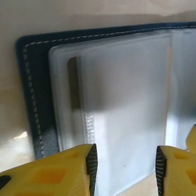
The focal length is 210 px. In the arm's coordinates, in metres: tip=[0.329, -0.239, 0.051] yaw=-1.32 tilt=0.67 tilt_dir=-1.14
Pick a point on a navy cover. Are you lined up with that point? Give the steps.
Navy cover: at (32, 81)
Going straight down, the gripper lands at: (101, 132)
Gap right in the image ≈ -0.027 m
Gap up in the image ≈ 0.031 m
Image right, in the arm's axes = (cos(yaw), sin(yaw)) = (cos(-1.32), sin(-1.32)) = (0.248, -0.969)
Image up, in the arm's axes = (-sin(yaw), cos(yaw)) = (0.969, 0.248)
Move = gap right · image right + gap up · image up = -0.027 · (0.248, -0.969) + 0.031 · (0.969, 0.248) = (0.023, 0.034) m
New position = tip + move = (0.329, -0.239) + (0.023, 0.034) = (0.352, -0.205) m
Length of the move = √(0.023² + 0.034²) = 0.041 m
Lined up (within 0.02 m)? 0.041 ≥ 0.02, so no
